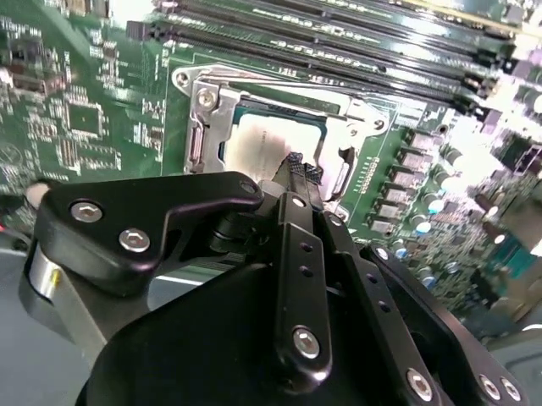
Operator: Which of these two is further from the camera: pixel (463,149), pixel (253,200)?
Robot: pixel (463,149)
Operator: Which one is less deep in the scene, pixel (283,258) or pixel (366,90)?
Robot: pixel (283,258)
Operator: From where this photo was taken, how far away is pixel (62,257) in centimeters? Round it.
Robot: about 7 centimeters
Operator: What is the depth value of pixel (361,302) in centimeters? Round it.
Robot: about 8 centimeters
